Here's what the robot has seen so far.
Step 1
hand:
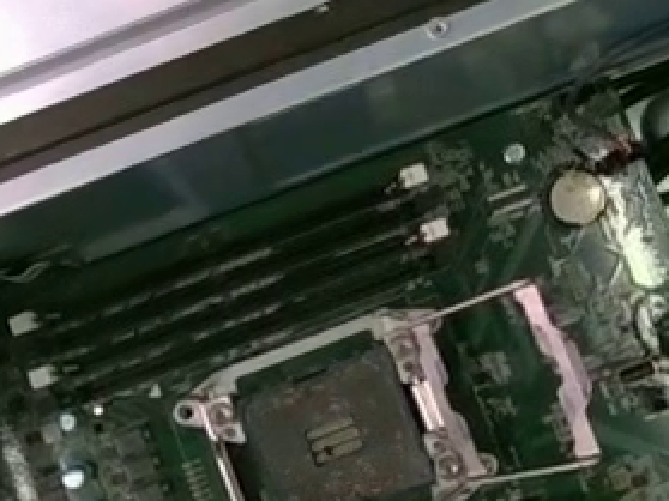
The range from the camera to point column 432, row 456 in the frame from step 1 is 340 millimetres.
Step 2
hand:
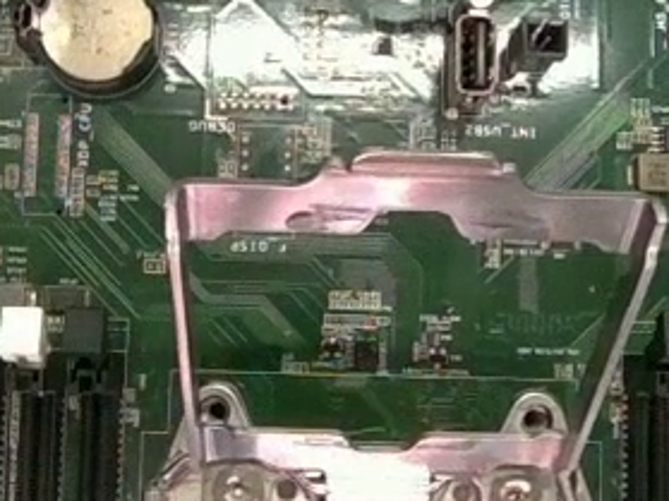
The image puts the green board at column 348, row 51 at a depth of 173 millimetres.
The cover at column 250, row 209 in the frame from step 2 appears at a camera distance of 114 millimetres.
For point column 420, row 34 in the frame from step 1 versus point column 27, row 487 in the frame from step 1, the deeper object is point column 27, row 487 in the frame from step 1.
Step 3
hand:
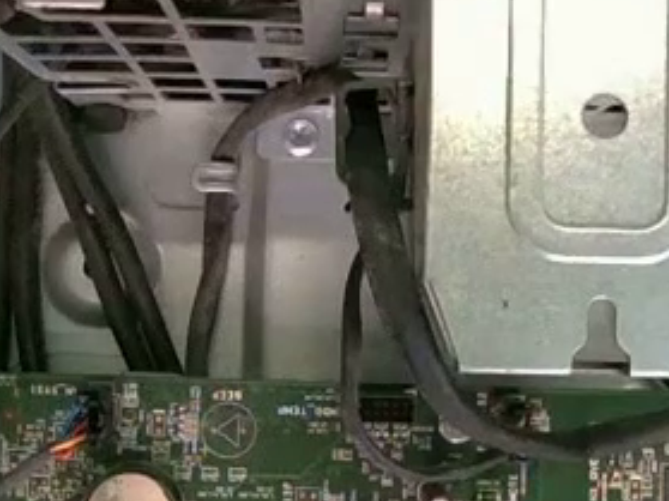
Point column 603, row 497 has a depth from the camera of 211 millimetres.
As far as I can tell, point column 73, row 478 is 209 millimetres from the camera.
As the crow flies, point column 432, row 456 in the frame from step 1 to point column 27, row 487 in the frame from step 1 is 147 millimetres.
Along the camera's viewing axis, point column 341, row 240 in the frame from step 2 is 168 millimetres out.
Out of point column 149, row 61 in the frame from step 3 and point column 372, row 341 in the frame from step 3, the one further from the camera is point column 372, row 341 in the frame from step 3.
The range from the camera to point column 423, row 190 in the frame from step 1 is 344 millimetres.
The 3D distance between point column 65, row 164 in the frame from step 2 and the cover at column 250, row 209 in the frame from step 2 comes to 66 millimetres.
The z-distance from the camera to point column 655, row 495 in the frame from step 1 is 342 millimetres.
